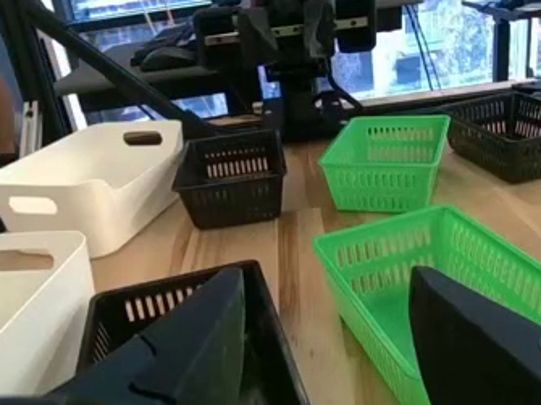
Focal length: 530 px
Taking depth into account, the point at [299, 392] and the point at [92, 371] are 0.204 m apart.
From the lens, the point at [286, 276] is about 0.437 m away.
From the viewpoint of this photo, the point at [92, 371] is 0.065 m away.
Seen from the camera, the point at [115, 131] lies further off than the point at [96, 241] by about 0.170 m.
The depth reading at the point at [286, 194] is 0.589 m.
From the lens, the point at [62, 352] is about 0.335 m away.
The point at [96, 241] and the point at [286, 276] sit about 0.193 m from each other.
